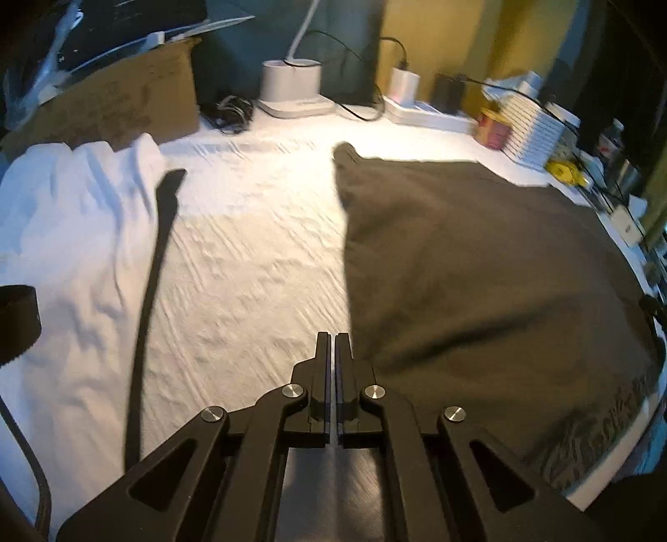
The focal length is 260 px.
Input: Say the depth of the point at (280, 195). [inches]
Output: 7.8 inches
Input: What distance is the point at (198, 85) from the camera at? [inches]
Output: 10.9 inches
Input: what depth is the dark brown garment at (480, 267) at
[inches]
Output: 6.7 inches
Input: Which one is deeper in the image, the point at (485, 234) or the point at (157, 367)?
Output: the point at (485, 234)
